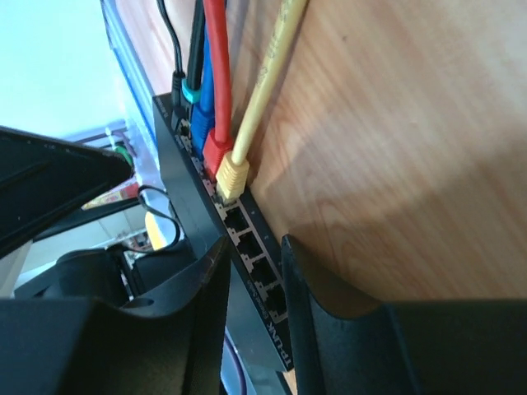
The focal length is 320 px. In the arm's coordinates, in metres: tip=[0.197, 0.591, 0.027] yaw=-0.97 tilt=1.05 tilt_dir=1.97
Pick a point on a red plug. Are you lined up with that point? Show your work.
Red plug: at (216, 151)
Spot straight below the gripper: (278, 230)
Error right in the image ≈ -0.025 m
Error up in the image ≈ 0.036 m
Image right, in the arm's axes = (cos(yaw), sin(yaw)) = (cos(-0.97), sin(-0.97)) = (0.565, -0.825)
Image up, in the arm's axes = (-sin(yaw), cos(yaw)) = (0.825, 0.565)
Move = error right · image right + error up · image up = -0.025 · (0.565, -0.825) + 0.036 · (0.825, 0.565) = (0.016, 0.041) m
New position = tip + move = (0.197, 0.591) + (0.016, 0.041) = (0.213, 0.632) m
Length of the move = √(0.016² + 0.041²) = 0.044 m
Lined up (within 0.02 m)? 0.044 ≥ 0.02, so no
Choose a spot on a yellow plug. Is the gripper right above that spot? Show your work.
Yellow plug: at (232, 176)
Spot straight below the gripper: (278, 230)
Error right in the image ≈ -0.013 m
Error up in the image ≈ 0.029 m
Image right, in the arm's axes = (cos(yaw), sin(yaw)) = (cos(-0.97), sin(-0.97)) = (0.565, -0.825)
Image up, in the arm's axes = (-sin(yaw), cos(yaw)) = (0.825, 0.565)
Move = error right · image right + error up · image up = -0.013 · (0.565, -0.825) + 0.029 · (0.825, 0.565) = (0.017, 0.027) m
New position = tip + move = (0.197, 0.591) + (0.017, 0.027) = (0.214, 0.618) m
Length of the move = √(0.017² + 0.027²) = 0.032 m
Lined up (within 0.02 m)? 0.032 ≥ 0.02, so no
